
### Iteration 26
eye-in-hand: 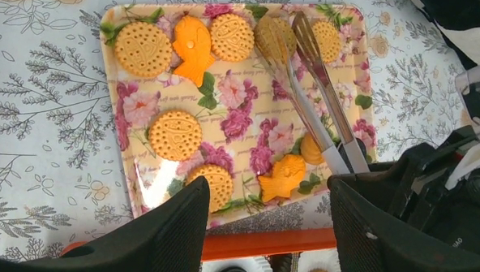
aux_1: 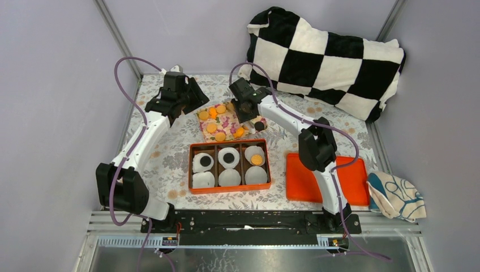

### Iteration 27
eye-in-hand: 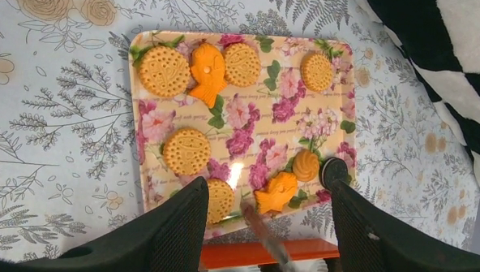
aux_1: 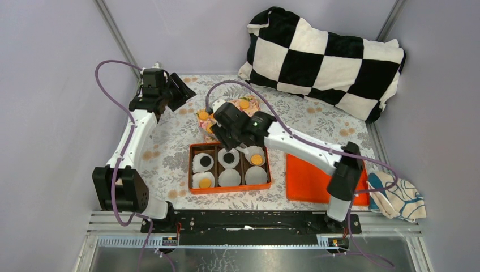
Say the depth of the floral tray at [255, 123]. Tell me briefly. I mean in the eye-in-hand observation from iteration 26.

Depth: 37.5 cm.

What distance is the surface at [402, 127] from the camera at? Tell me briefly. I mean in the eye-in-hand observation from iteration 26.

47.2 cm or so.

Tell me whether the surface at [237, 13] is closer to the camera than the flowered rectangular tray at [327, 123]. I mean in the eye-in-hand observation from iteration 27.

Yes

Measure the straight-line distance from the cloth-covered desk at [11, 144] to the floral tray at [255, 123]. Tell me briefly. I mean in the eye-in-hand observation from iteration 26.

Approximately 21.5 cm.

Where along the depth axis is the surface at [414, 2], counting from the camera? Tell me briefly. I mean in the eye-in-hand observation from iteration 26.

Roughly 46.0 cm from the viewpoint.

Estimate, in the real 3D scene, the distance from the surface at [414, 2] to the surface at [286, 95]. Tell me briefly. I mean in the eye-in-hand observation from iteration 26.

Roughly 24.9 cm.

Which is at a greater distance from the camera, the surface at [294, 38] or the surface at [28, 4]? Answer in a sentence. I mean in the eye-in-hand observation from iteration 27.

The surface at [294, 38] is deeper.

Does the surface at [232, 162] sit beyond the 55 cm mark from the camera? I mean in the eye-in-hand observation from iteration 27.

No

